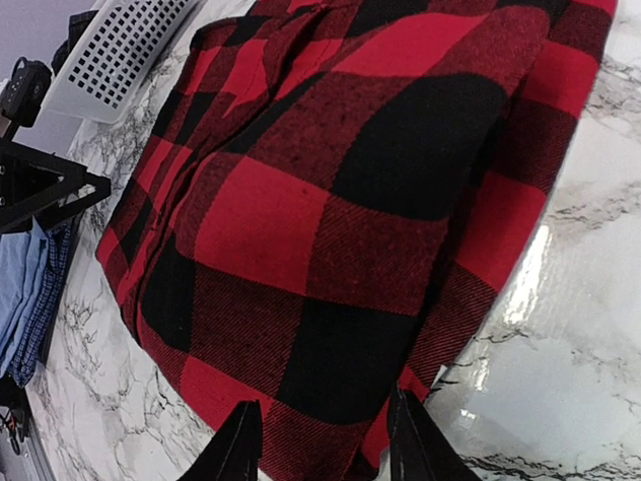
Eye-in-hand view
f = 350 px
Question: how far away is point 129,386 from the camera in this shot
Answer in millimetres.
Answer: 213

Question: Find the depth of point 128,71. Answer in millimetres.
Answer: 337

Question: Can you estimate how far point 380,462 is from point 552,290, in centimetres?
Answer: 8.9

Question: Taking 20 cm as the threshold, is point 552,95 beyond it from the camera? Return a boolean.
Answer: false

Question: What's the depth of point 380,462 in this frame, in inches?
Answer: 4.5

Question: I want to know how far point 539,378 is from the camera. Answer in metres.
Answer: 0.098

